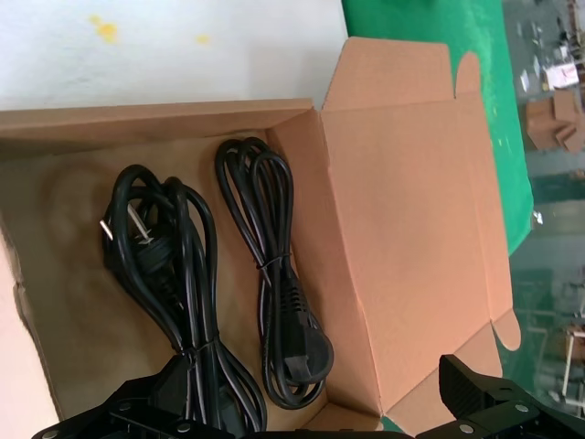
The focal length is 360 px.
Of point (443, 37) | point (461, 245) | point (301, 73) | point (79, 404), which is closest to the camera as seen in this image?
point (79, 404)

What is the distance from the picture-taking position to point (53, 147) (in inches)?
6.60

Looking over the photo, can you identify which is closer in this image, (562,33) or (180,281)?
(180,281)

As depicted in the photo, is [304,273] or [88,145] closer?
[88,145]

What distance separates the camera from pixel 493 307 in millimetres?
374

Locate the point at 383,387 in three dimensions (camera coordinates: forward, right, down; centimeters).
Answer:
(26.5, 6.6, 12.4)

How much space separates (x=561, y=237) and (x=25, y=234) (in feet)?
16.247

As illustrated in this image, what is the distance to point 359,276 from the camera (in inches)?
10.20

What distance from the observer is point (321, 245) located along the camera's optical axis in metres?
0.264

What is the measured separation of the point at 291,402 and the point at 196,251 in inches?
4.75

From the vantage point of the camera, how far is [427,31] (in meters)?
0.483

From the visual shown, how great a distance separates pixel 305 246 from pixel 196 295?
4.12 inches

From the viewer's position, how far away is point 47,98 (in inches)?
7.08

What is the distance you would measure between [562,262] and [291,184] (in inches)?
187.70

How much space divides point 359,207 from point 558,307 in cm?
455.5

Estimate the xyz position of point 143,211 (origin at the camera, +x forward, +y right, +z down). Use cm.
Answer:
(19.8, -8.3, -0.5)

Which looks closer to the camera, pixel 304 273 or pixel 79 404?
pixel 79 404

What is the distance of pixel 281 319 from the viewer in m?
0.230

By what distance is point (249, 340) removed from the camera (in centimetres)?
24.8

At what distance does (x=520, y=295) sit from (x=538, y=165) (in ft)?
4.934

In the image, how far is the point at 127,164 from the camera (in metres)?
0.205

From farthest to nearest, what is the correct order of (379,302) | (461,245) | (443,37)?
1. (443,37)
2. (461,245)
3. (379,302)

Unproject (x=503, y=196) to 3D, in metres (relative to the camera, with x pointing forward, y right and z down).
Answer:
(0.647, 0.381, -0.045)
